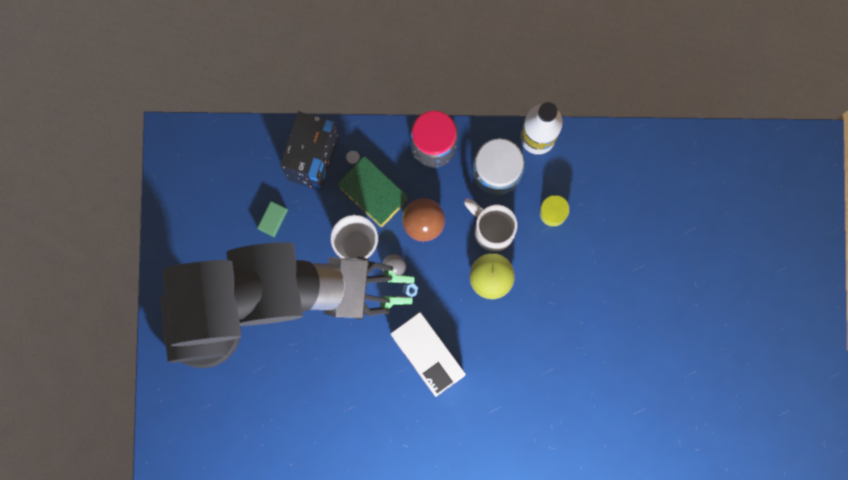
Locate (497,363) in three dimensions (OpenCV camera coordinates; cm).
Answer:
(12.3, 20.8, 283.8)

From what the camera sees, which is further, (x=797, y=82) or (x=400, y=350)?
(x=797, y=82)

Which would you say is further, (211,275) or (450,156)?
(450,156)

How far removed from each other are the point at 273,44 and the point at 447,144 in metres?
1.070

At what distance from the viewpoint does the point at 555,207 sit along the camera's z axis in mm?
2825

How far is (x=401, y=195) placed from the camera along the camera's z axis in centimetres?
283.8

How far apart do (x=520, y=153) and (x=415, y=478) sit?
0.568 m

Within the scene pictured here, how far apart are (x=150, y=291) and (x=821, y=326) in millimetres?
1133

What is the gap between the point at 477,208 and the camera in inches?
109.68

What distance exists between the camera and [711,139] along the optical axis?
2880 millimetres

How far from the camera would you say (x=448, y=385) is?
2.754 m

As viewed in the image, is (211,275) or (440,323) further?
(440,323)

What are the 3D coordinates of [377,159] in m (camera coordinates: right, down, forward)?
(-0.079, -0.137, 2.876)

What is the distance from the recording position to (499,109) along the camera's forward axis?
12.116 ft

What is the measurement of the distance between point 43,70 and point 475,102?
949 mm

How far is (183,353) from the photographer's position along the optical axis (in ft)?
8.783

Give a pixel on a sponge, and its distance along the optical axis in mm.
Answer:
[372, 191], 2838 mm

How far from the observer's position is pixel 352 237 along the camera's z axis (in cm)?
285.7

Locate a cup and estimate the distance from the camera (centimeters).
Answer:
[354, 237], 285.7 centimeters
